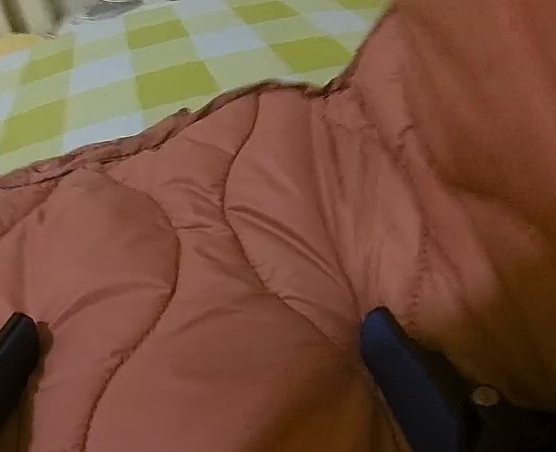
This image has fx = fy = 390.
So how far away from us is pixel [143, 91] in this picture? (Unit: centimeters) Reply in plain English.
In this image, the depth of pixel [143, 91] is roughly 26.7cm.
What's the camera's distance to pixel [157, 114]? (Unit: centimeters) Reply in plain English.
The distance from the camera to pixel [157, 114] is 24.3cm.
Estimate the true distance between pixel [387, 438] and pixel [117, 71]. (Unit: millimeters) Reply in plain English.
Between pixel [387, 438] and pixel [117, 71], the distance is 323mm.
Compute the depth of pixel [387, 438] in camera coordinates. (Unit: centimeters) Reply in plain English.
Seen from the camera, pixel [387, 438] lies at a depth of 9.5cm.
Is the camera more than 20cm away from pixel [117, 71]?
yep
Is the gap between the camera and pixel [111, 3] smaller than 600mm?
nope
